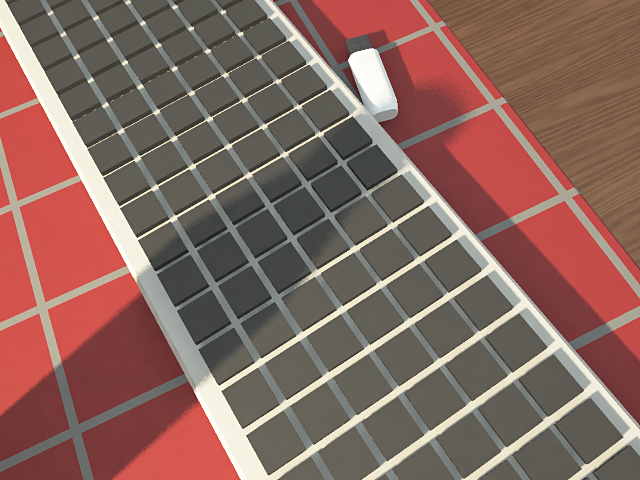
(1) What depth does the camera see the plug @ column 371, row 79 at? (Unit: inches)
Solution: 11.1 inches
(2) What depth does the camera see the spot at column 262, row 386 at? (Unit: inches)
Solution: 8.5 inches
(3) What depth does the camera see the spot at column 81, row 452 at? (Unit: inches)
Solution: 9.0 inches
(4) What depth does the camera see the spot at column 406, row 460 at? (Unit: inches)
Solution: 8.0 inches
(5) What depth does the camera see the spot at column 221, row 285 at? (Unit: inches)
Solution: 9.3 inches
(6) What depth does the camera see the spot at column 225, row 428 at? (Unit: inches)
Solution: 8.4 inches
